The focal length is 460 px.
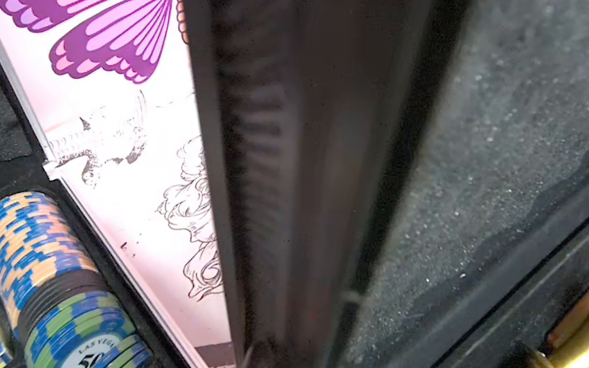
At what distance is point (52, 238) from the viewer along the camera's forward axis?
230mm

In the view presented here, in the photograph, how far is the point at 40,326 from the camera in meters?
0.196

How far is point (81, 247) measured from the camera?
9.33 inches

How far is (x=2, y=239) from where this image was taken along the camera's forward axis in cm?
23.5

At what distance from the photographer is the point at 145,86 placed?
1.361ft

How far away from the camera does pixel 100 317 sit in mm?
197

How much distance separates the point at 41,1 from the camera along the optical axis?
364mm

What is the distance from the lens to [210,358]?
22.3 centimetres

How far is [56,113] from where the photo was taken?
1.323ft
